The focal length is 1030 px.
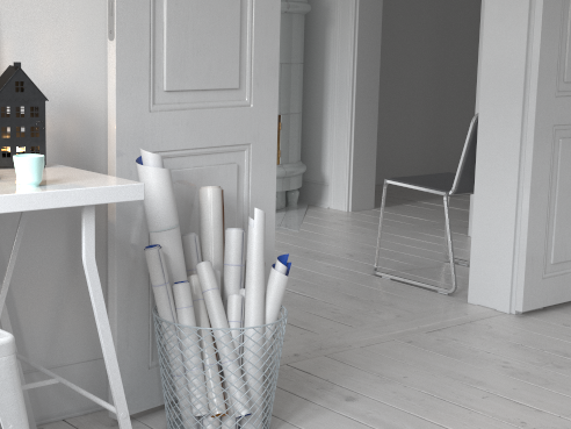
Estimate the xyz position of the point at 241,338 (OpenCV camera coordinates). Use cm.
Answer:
(-12, 34, 283)

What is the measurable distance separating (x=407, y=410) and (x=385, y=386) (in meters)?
0.22

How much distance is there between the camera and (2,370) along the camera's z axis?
1.89m

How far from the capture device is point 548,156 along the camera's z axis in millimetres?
4174

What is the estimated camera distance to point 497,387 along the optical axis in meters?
3.35

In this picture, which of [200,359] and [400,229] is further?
[400,229]

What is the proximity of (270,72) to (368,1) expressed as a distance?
139 inches

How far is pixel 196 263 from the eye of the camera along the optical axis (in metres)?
2.91

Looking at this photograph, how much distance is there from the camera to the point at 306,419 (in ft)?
9.88

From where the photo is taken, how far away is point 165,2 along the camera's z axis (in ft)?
9.27

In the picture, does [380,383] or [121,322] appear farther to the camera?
[380,383]

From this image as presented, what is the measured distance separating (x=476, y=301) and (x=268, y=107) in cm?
163

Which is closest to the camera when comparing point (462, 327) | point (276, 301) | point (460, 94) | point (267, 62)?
point (276, 301)

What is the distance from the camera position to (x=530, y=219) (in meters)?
4.16

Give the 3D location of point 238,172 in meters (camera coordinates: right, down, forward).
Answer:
(-0.14, -0.13, 3.15)

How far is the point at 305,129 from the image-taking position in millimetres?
6959

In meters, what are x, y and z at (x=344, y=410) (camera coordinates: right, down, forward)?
(0.17, 0.59, 3.09)

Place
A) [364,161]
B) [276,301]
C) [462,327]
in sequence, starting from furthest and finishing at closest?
[364,161] → [462,327] → [276,301]

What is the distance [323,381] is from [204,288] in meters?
0.71

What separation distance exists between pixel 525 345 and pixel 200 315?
1.52 metres

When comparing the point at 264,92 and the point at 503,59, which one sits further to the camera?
the point at 503,59

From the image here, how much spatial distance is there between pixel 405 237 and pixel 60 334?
3276mm

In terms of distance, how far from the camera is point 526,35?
4.09 meters
